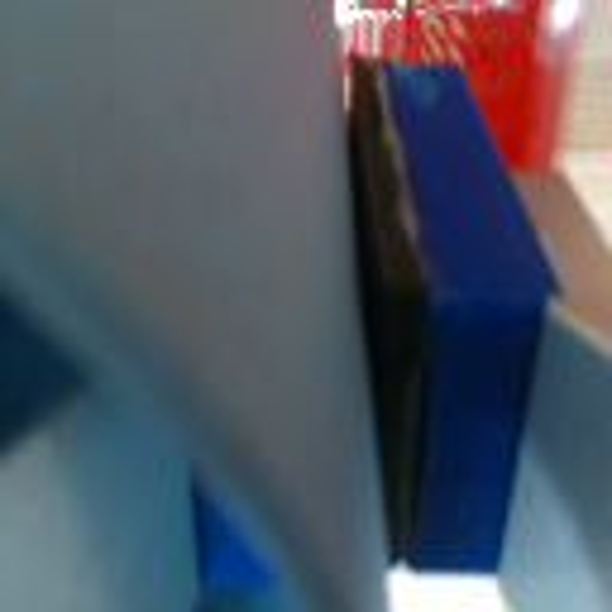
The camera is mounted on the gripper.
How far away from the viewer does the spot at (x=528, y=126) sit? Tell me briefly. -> 31.6 cm, roughly.
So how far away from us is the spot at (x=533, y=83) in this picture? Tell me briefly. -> Looks like 30.6 cm.
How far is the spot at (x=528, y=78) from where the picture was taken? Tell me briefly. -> Around 30.5 cm.
